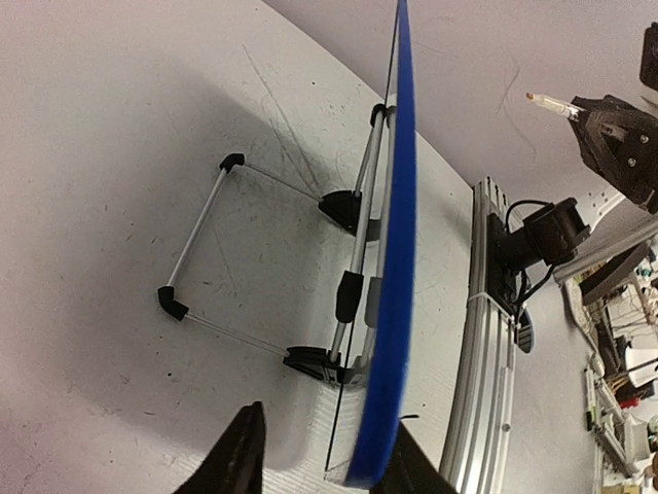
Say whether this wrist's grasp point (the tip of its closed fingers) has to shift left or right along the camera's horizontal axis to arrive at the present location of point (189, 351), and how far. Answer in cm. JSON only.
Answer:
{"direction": "left", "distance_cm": 8.8}

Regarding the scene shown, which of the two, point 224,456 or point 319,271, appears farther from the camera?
point 319,271

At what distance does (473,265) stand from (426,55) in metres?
0.373

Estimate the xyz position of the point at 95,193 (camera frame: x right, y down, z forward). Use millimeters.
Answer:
(-168, -35, 223)

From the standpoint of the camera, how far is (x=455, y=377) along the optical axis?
1.178 ft

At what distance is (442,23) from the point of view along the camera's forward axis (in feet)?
1.634

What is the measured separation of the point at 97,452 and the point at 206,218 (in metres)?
0.191

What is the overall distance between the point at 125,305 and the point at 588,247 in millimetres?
851

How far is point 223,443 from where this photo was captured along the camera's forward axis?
6.8cm

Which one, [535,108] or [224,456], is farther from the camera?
[535,108]

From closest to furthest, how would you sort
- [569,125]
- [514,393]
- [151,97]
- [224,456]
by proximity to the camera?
[224,456] → [151,97] → [514,393] → [569,125]

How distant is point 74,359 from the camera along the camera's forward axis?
0.168m

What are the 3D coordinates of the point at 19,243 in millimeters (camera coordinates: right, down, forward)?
(-201, 2, 174)

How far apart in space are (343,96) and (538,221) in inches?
13.67

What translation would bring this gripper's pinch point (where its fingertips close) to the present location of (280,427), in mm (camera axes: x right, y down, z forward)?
(-29, 81, 131)

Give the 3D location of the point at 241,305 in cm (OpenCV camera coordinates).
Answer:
(-5.9, 4.8, 25.5)

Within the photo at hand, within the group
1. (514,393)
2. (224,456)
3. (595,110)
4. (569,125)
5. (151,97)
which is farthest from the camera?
(569,125)

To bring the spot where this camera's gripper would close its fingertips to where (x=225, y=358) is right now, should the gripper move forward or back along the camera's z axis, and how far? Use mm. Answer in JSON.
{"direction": "forward", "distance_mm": 135}

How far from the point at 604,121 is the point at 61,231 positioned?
14.87 inches

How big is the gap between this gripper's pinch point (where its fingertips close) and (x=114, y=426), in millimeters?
154

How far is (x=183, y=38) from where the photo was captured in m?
0.363

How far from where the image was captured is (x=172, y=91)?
31.4 centimetres

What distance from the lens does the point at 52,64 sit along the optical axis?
24.1 cm

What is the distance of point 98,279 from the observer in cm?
20.0

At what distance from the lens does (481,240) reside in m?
0.527

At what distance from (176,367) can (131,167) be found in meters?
0.161

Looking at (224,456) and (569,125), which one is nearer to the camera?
(224,456)
